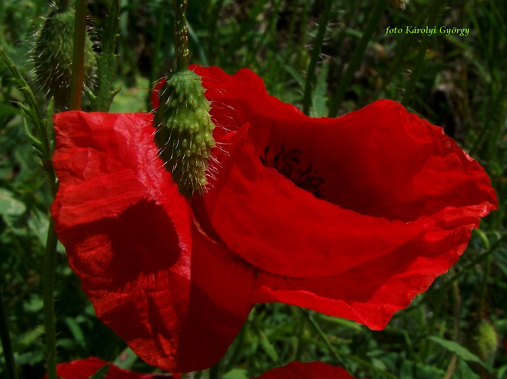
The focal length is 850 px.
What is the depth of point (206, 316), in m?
0.14
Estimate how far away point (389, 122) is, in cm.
15.6
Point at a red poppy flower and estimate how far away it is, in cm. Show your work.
Position in the image: (258, 218)
Endpoints: (61, 237), (492, 194)
Apparent span = √((492 − 61)² + (237 − 194)²) = 433 px
Actual span ≈ 7.4 cm
Distance from the camera = focal length × actual span / apparent span = 850 × 7.4 / 433 = 14.5 cm
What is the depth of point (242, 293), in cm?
14.5
